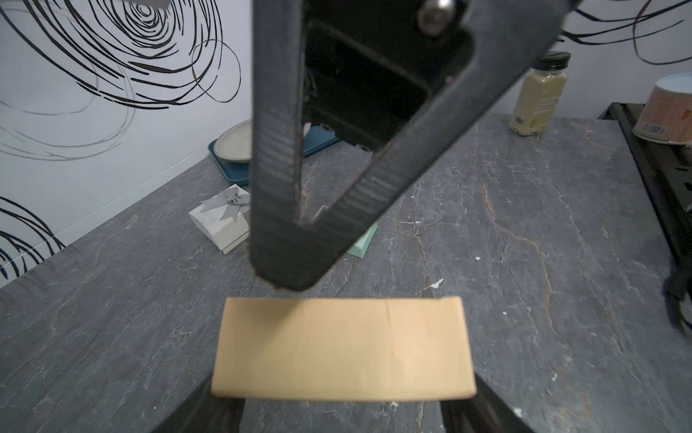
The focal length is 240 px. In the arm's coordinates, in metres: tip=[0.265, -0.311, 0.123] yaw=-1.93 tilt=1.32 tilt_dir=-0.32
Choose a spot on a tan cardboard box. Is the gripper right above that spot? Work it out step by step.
Tan cardboard box: pixel (337, 345)
Going straight down, the gripper lands at: (344, 355)
Offset right in the picture ~ 0.002 m
Offset up in the picture ~ -0.007 m (measured parallel to the ground, though from here the point appears above the landing spot)
Picture right, in the arm's axes = (cos(yaw), sin(yaw)) = (cos(-1.93), sin(-1.93)) = (-0.352, -0.936)
Picture up, in the arm's axes = (-sin(yaw), cos(yaw)) = (0.936, -0.352)
Move = offset right * picture right + offset up * picture up = 0.002 * (-0.352, -0.936) + (-0.007) * (0.936, -0.352) = (-0.007, 0.001) m
New position = tip + move = (0.265, -0.311) + (-0.007, 0.001) = (0.258, -0.310) m
Length of the move = sqrt((-0.007)**2 + 0.001**2) = 0.007 m
Lined up (within 0.02 m)? 0.007 < 0.02, so yes
